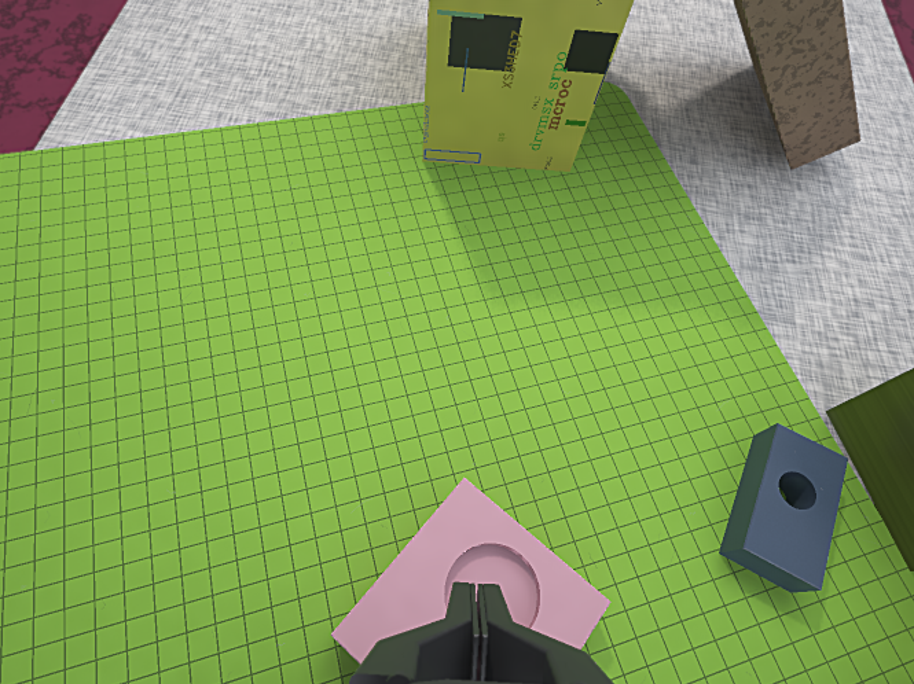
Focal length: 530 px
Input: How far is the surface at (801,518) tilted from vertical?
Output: 90 degrees.
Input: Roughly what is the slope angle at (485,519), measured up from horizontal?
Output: 0 degrees.
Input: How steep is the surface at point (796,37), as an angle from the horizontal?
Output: 90 degrees.
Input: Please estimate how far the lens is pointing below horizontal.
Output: 61 degrees.
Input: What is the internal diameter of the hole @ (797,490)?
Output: 0.6 inches.
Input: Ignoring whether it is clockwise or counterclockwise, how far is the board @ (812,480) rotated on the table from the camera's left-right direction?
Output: 62 degrees.
